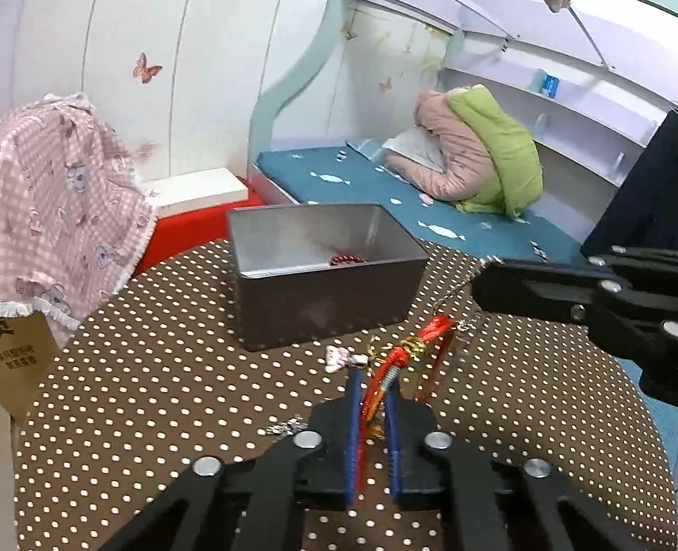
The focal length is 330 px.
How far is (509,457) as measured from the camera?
0.176 m

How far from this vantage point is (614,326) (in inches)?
2.51

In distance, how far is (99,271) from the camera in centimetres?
82.2

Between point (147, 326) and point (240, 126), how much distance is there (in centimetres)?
133.3

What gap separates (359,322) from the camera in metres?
0.253

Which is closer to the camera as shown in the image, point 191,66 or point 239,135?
point 191,66

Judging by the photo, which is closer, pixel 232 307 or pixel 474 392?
pixel 474 392

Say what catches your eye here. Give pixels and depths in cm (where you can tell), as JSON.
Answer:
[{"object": "dotted table", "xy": [160, 378], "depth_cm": 19.4}, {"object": "tin", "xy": [318, 299], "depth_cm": 22.0}, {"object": "small pink-and-white trinket", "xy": [342, 359]}, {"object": "red cord bracelet", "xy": [398, 357]}]

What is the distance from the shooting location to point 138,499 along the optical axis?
0.124m

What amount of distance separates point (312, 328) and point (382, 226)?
0.406 ft

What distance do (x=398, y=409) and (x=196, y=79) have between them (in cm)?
143.6

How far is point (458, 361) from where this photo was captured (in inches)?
9.74

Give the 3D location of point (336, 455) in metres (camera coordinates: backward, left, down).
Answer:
(-0.073, 0.001, 0.045)

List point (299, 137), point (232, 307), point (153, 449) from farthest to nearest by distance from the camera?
point (299, 137) → point (232, 307) → point (153, 449)

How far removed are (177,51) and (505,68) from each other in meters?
1.652

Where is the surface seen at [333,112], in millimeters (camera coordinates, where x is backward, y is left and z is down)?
(-1517, 44, -839)

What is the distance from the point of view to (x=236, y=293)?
21.0 centimetres

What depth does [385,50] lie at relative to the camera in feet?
4.659
